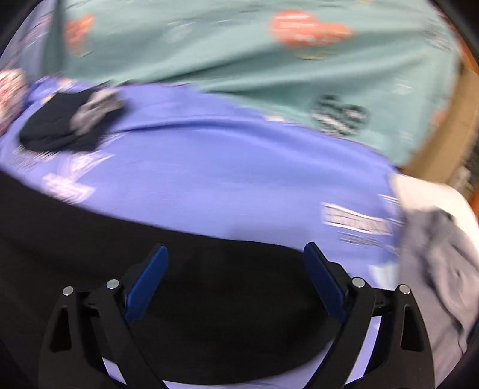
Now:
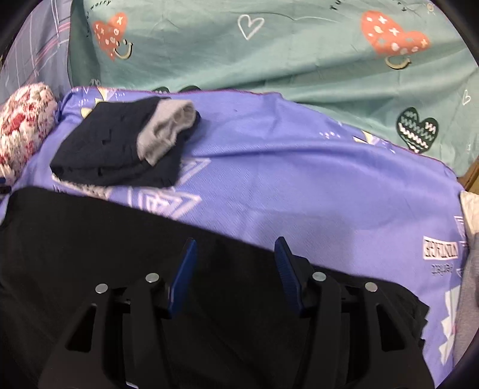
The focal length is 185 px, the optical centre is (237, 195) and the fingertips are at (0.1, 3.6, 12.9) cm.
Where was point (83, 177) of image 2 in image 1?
[39, 144]
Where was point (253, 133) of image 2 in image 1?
[160, 113]
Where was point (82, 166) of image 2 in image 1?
[38, 136]
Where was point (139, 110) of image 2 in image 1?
[78, 99]
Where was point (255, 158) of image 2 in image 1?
[159, 130]
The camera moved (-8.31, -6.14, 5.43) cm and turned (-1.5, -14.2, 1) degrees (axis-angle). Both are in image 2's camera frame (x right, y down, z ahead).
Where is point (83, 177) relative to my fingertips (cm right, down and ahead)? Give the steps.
Same point in image 1: (39, 144)
Lens distortion: too large to triangulate
Depth by eye ≈ 18.0 cm
Right of the camera ≈ -20.3 cm
Down from the camera ≈ -2.4 cm
From the fingertips = (right, down, depth) - fingertips = (-20.3, -2.4, 18.0) - (0.1, 3.6, 12.9) = (-20.4, -6.0, 5.1) cm
Is that point where the fingertips would close? no
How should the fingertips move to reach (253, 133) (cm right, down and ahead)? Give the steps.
Same point in image 1: (160, 113)
Lens distortion: too large to triangulate
Depth by eye ≈ 24.0 cm
Right of the camera ≈ 2.2 cm
Down from the camera ≈ -8.5 cm
From the fingertips = (right, down, depth) - fingertips = (2.2, -8.5, 24.0) - (0.1, 3.6, 12.9) = (2.1, -12.1, 11.1) cm
Is that point where the fingertips would close? no
